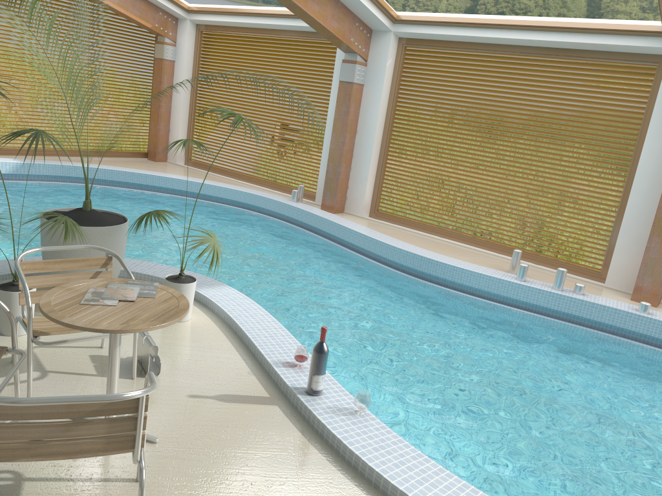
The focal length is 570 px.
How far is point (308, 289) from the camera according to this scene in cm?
656

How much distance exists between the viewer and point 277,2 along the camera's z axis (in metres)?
16.8

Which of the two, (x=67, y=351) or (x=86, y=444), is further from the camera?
(x=67, y=351)

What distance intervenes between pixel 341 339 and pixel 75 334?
229 cm

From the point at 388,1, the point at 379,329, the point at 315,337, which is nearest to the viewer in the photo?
the point at 315,337

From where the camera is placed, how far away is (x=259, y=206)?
10262 mm

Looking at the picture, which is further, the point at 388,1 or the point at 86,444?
the point at 388,1

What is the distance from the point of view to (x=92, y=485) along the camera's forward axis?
260cm

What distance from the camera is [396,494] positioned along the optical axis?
2785 mm

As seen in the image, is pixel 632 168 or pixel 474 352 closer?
pixel 474 352

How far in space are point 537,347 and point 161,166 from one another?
352 inches

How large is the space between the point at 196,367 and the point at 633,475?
2990mm

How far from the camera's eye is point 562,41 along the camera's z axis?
25.1 ft

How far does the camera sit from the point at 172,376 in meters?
3.66

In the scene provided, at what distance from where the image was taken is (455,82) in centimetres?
910

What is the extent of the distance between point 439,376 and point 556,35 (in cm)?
527

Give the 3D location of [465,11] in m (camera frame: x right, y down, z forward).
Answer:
(3.67, -6.44, 15.59)

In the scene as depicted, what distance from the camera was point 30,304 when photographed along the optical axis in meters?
3.08

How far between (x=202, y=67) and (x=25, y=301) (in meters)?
10.1

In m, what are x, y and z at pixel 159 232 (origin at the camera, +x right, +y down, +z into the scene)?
(-2.39, -0.22, 7.99)

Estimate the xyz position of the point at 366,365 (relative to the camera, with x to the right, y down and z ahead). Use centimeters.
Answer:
(30, 99, 483)

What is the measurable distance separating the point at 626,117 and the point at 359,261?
4062 mm

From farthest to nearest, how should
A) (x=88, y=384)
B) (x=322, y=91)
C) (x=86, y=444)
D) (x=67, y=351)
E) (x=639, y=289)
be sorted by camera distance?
(x=322, y=91), (x=639, y=289), (x=67, y=351), (x=88, y=384), (x=86, y=444)
